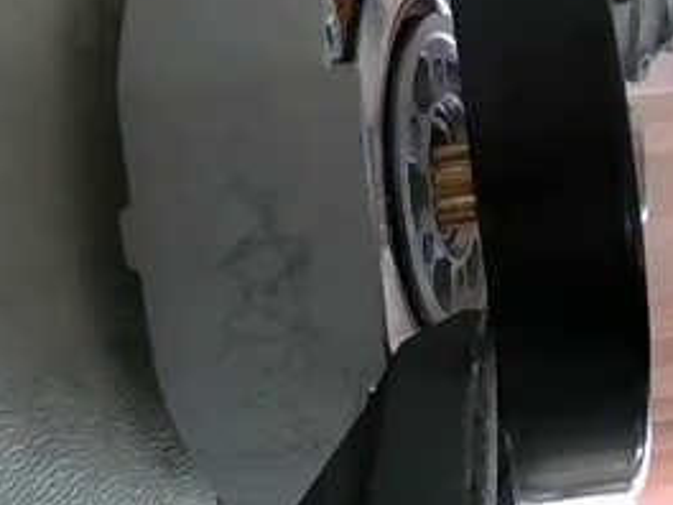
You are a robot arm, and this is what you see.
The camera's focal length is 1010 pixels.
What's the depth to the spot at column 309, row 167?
10.4 centimetres
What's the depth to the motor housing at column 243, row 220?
10.7 centimetres
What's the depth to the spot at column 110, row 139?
11.6 centimetres
